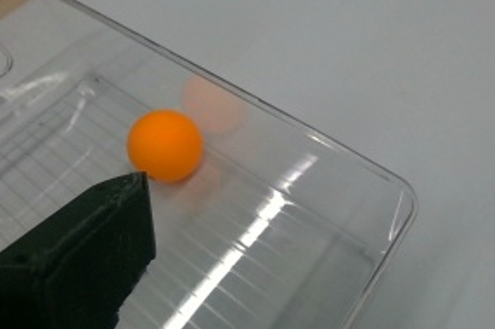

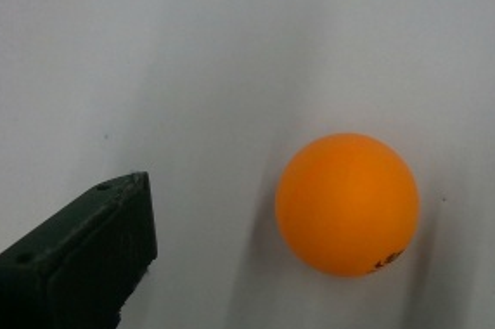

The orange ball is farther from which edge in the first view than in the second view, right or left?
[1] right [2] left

[1] right

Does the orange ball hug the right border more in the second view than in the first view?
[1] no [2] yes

[2] yes

